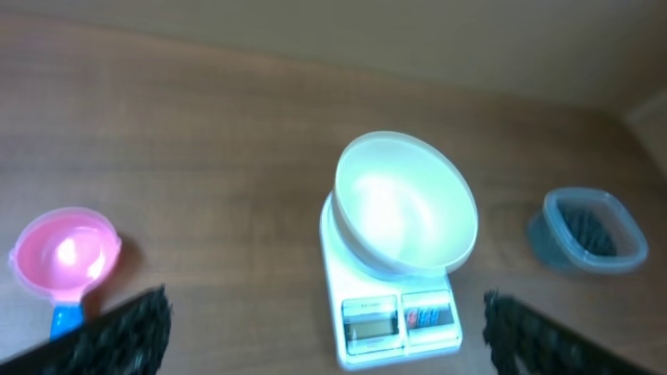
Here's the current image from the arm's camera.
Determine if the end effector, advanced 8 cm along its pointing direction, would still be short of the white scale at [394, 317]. yes
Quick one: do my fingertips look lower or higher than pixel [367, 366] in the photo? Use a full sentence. In the photo, the fingertips appear higher than pixel [367, 366].
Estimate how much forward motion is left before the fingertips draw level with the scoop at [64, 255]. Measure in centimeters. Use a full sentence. The forward distance from the fingertips along the gripper's axis to the scoop at [64, 255] is 18.4 cm.
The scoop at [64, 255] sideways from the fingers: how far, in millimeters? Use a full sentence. To line the gripper up with the scoop at [64, 255], it needs to move 254 mm to the left.
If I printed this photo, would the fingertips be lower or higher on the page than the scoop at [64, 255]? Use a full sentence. The fingertips are lower in the photo.
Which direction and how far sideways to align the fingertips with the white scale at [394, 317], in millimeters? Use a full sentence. For the fingers to line up with the white scale at [394, 317], the hand should shift 66 mm to the right.
